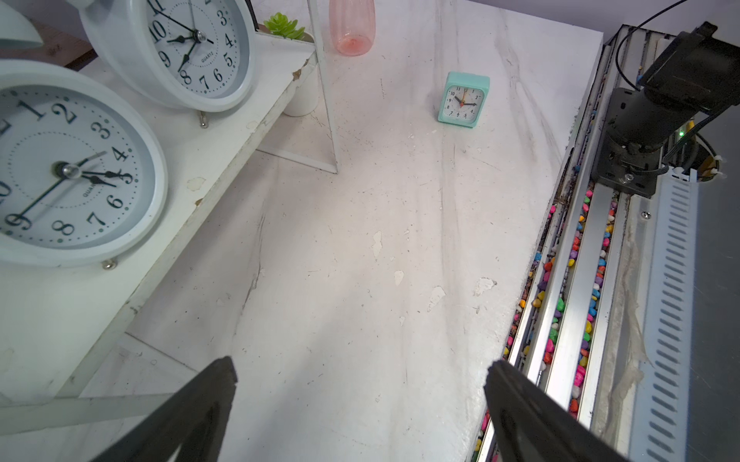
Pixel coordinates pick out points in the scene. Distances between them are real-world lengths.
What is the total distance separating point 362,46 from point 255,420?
1.896ft

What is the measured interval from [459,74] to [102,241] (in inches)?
16.90

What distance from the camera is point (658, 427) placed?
9.26 inches

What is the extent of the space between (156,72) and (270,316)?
0.230 meters

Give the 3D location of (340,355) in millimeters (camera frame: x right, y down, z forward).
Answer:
(-24, 125, 272)

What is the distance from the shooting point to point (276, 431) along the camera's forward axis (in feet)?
0.801

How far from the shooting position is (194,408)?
7.3 cm

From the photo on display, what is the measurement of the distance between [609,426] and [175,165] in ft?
1.378

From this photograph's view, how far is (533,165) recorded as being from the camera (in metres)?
0.378

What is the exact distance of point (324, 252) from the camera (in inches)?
12.80

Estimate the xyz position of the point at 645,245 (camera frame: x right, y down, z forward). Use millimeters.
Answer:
(344, 20, 314)

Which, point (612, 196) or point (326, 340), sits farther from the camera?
point (612, 196)

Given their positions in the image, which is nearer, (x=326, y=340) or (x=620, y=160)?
(x=326, y=340)

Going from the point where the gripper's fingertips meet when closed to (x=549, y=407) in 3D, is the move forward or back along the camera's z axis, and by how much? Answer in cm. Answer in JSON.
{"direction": "back", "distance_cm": 2.4}

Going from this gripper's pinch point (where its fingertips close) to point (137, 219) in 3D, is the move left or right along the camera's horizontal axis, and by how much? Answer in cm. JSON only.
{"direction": "left", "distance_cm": 12.4}

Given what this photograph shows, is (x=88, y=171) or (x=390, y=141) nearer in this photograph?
(x=88, y=171)

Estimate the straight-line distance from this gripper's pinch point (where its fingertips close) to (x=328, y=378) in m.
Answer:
0.194

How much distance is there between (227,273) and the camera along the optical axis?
31.7 centimetres

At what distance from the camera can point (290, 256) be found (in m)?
0.324

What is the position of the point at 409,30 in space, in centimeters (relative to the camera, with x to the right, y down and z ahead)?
(9.8, -39.5, 54.9)

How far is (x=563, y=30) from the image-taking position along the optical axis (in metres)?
0.535

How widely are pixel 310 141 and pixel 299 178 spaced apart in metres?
0.071

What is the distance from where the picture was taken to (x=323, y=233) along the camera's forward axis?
1.106ft

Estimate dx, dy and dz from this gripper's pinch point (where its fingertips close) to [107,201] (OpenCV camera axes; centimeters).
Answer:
(-13.3, -6.4, 3.9)

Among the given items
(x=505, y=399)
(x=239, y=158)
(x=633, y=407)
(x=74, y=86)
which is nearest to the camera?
(x=505, y=399)

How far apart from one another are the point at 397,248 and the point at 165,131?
249mm

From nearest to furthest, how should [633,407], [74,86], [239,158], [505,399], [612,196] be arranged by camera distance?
1. [505,399]
2. [74,86]
3. [239,158]
4. [633,407]
5. [612,196]
